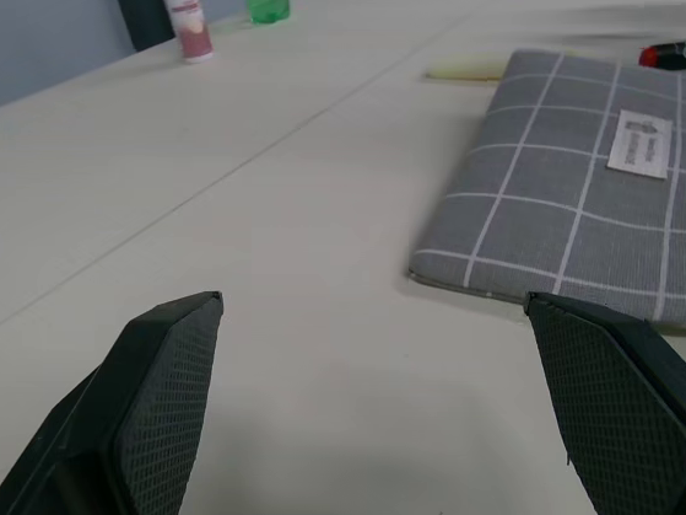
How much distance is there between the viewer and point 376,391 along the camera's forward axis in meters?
0.165

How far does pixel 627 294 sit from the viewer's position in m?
0.176

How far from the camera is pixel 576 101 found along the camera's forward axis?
0.866 ft

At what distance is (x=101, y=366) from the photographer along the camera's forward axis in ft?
0.218

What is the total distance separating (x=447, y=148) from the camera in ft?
1.012

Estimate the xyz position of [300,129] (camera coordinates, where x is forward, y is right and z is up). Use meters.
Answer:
(0.369, -0.033, 0.096)

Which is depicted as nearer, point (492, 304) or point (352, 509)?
point (352, 509)

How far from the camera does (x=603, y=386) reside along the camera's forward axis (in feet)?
0.247

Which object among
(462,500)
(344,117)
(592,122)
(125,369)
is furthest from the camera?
(344,117)

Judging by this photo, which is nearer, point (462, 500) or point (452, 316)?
point (462, 500)

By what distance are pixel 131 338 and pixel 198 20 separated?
566 mm

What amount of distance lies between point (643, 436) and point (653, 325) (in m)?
0.129

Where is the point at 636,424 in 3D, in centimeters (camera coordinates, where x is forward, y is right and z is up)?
(6.7, 4.1, -2.3)

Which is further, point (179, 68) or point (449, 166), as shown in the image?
point (179, 68)

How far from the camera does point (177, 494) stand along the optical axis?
2.88 inches

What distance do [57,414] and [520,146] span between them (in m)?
0.232

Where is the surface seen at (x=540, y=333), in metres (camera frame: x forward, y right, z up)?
(0.097, 0.039, -0.015)

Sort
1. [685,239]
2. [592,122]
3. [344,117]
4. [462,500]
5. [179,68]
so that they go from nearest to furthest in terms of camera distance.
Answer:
[462,500]
[685,239]
[592,122]
[344,117]
[179,68]

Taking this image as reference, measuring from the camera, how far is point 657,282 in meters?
0.177

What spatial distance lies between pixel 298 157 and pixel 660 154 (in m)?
0.206

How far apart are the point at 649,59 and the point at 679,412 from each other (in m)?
0.388

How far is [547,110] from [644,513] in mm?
237

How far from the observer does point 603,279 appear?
0.597ft
